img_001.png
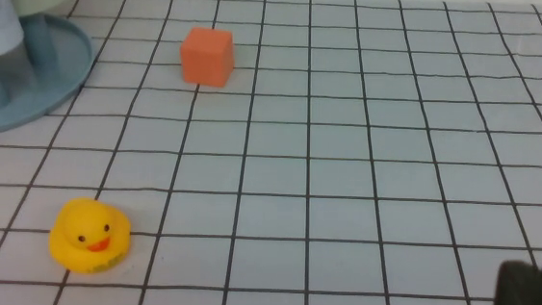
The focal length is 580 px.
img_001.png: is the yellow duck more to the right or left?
left
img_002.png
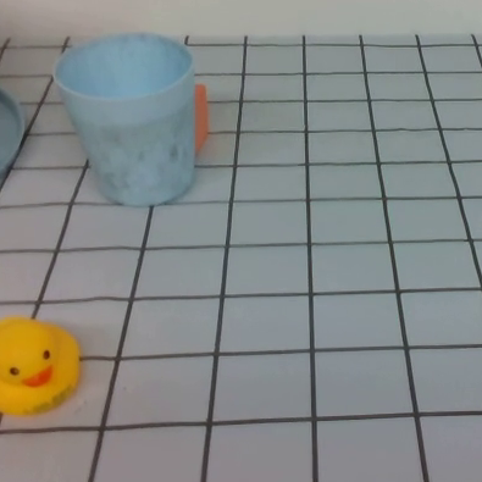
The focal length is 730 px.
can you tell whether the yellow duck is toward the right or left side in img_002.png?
left
